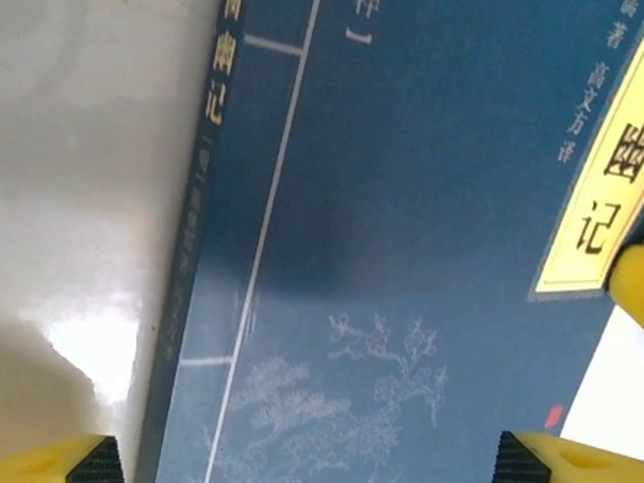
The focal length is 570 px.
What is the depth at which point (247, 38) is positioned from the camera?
3.02 inches

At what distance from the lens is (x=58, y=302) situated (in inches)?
3.25

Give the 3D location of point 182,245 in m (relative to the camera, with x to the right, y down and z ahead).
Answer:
(-0.022, 0.001, 0.089)

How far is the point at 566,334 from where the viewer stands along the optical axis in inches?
5.98

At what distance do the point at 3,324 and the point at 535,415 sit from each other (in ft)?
0.448

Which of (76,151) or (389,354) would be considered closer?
(76,151)

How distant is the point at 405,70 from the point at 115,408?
0.243 ft

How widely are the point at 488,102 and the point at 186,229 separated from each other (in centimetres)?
5.9

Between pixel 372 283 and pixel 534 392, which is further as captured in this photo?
pixel 534 392

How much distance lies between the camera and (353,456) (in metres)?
0.123

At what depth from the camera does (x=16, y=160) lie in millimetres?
72

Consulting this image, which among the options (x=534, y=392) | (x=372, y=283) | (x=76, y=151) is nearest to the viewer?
(x=76, y=151)

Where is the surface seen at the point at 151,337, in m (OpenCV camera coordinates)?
(-0.028, 0.016, 0.094)

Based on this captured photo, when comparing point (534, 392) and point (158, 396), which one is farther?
point (534, 392)

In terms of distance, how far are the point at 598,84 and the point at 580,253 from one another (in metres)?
0.041

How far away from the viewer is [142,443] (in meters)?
0.101

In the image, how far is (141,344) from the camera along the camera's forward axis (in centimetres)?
9.3

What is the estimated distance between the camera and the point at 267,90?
3.19 inches

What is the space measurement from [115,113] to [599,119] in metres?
0.099

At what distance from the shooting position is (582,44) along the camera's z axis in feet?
0.369

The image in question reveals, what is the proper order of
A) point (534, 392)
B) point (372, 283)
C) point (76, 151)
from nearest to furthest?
point (76, 151), point (372, 283), point (534, 392)

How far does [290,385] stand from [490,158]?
0.189 feet

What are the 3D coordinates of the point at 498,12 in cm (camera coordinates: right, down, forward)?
(3.0, -3.9, 9.9)
